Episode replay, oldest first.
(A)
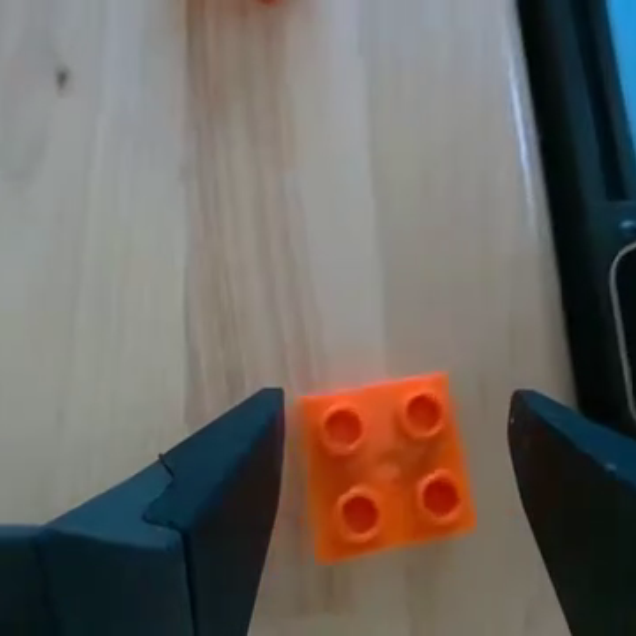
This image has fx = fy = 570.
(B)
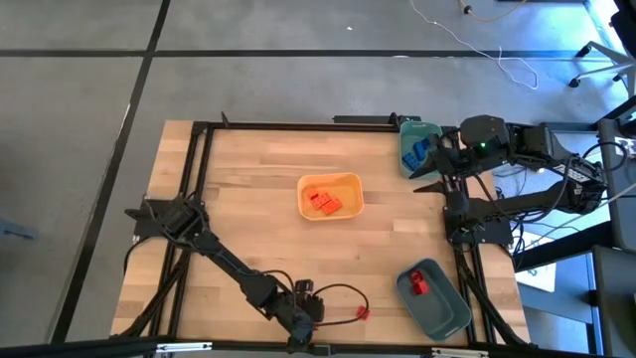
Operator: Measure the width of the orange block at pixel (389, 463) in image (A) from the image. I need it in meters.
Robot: ~0.036 m
